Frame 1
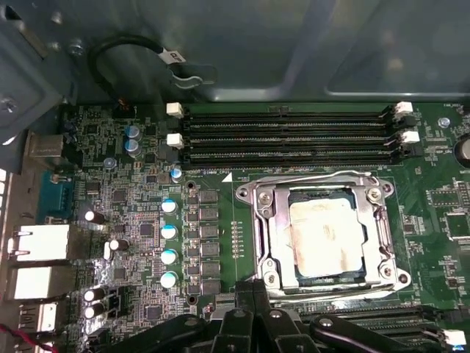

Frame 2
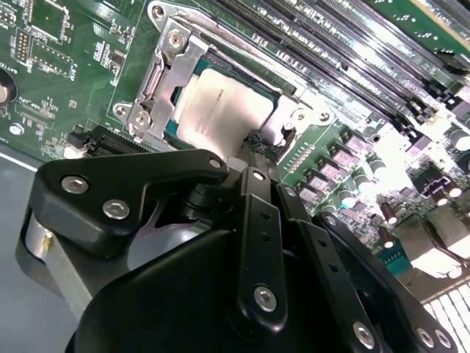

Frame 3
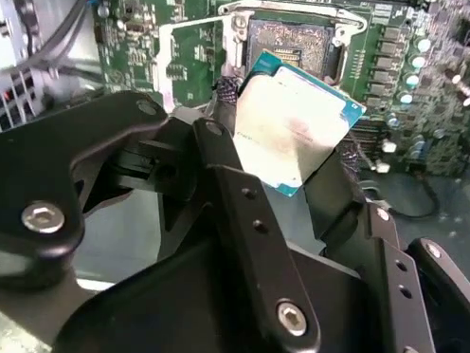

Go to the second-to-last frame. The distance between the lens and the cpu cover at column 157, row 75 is 14.1 centimeters.
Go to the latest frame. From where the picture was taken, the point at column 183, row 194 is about 11.1 centimeters away.
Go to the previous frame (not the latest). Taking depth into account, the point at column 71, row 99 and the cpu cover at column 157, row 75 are 5.6 centimeters apart.
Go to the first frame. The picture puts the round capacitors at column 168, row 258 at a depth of 16.1 centimeters.
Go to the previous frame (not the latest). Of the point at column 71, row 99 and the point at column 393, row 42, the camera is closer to the point at column 393, row 42.
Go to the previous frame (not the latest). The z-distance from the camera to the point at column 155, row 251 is 18.7 centimeters.
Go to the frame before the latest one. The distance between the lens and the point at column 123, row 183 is 8.0 centimeters.
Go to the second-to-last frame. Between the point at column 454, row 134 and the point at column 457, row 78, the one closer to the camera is the point at column 457, row 78.
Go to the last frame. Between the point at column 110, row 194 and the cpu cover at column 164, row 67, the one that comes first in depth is the point at column 110, row 194.
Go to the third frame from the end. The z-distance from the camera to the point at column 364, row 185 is 18.4 centimeters.
